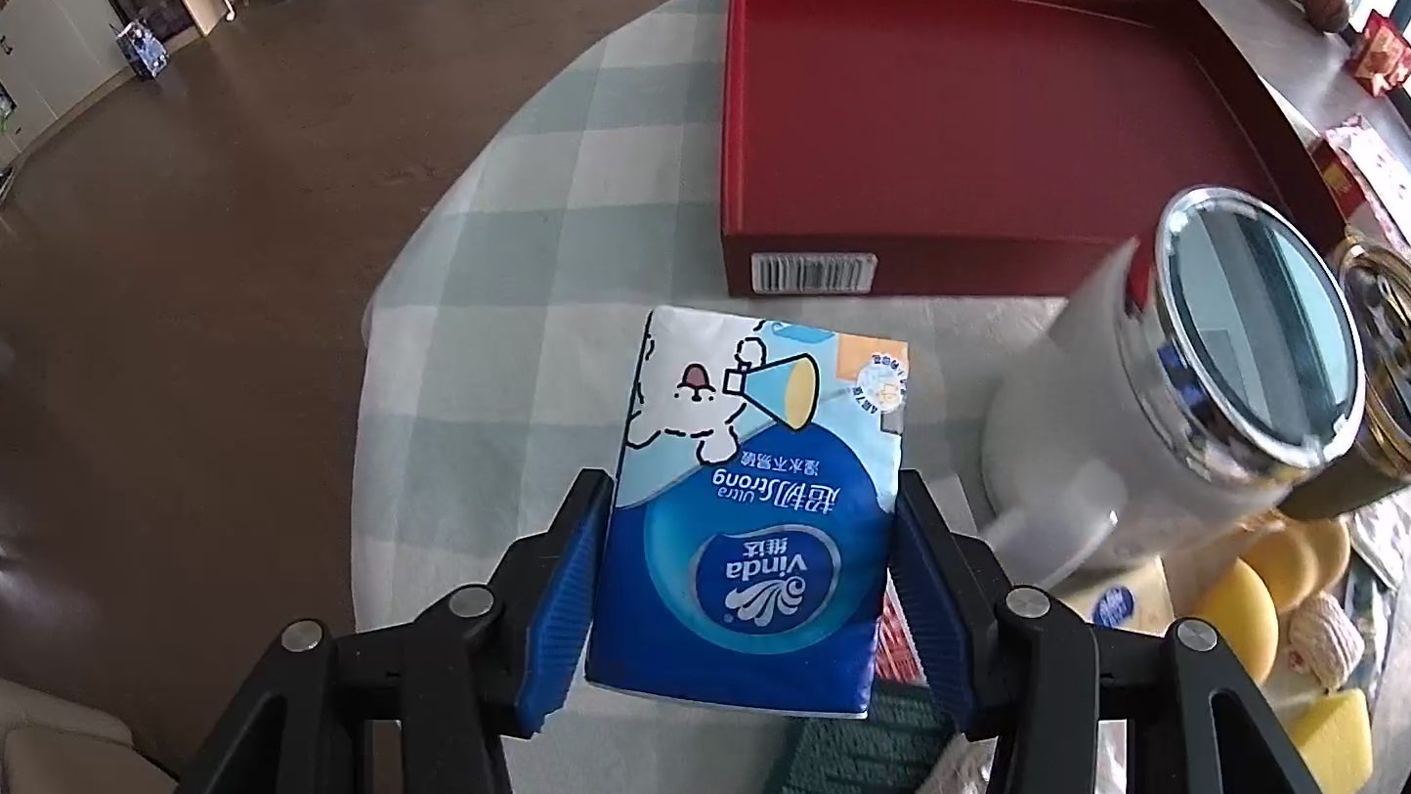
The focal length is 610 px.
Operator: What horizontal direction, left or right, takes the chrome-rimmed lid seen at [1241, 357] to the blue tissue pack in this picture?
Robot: left
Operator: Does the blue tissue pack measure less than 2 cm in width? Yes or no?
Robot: no
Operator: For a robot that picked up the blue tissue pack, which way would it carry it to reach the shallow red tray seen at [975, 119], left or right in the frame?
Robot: right
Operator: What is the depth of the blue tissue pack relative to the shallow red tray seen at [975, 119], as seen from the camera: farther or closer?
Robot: closer
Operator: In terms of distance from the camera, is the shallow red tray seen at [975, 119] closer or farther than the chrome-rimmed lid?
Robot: farther
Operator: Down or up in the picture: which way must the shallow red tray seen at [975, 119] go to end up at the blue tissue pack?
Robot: down
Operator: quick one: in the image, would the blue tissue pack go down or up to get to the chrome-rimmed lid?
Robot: up
